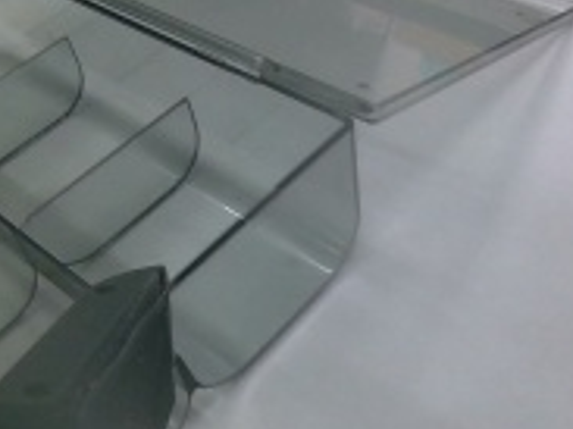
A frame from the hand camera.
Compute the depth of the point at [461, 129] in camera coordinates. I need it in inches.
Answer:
Roughly 8.1 inches from the viewpoint.
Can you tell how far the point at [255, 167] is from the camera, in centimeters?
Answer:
That's 20.0 centimeters.
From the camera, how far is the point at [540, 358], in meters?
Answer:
Estimated at 0.152 meters.
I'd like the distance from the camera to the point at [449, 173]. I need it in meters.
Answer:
0.195 meters.
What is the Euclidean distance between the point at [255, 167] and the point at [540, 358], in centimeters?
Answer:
That's roughly 9.5 centimeters.
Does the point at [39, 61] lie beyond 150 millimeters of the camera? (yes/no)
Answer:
yes
